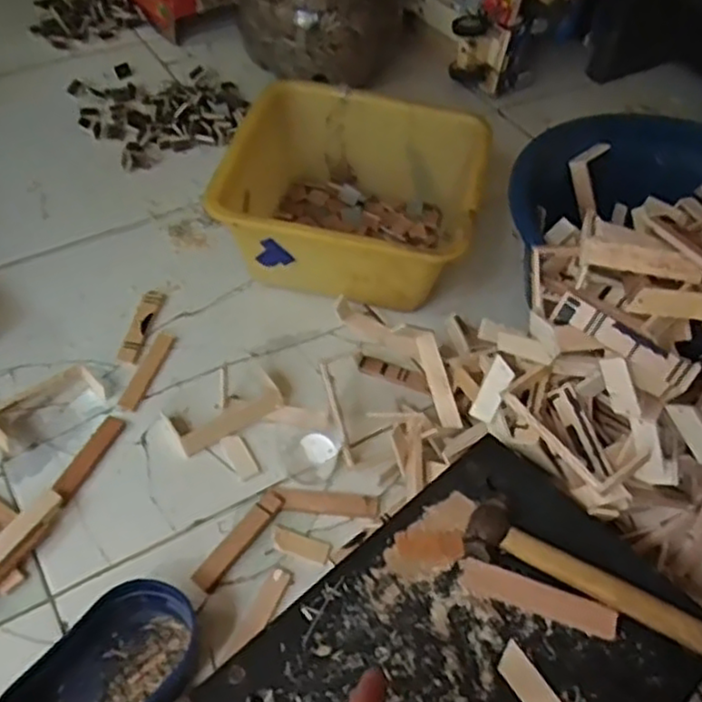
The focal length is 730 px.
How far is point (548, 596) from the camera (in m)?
0.464
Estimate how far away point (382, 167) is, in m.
0.769
